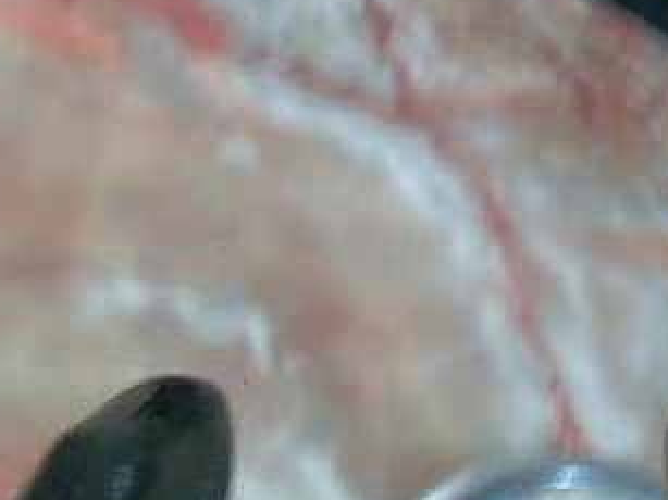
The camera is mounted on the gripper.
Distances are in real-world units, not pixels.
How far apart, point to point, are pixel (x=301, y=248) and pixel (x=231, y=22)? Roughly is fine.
15 centimeters
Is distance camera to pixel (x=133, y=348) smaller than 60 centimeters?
Yes
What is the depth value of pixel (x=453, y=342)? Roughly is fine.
Looks like 33 centimeters.
